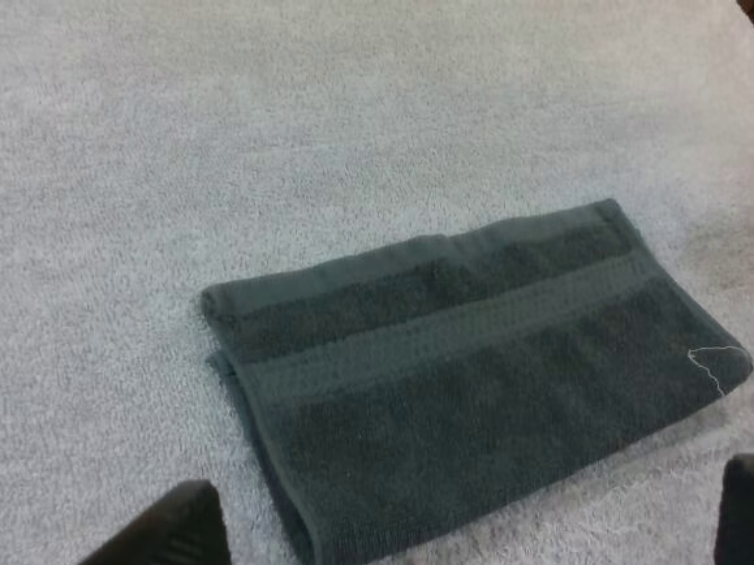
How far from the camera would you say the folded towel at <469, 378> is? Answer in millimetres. 409 mm.
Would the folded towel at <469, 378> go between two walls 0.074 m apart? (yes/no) No.
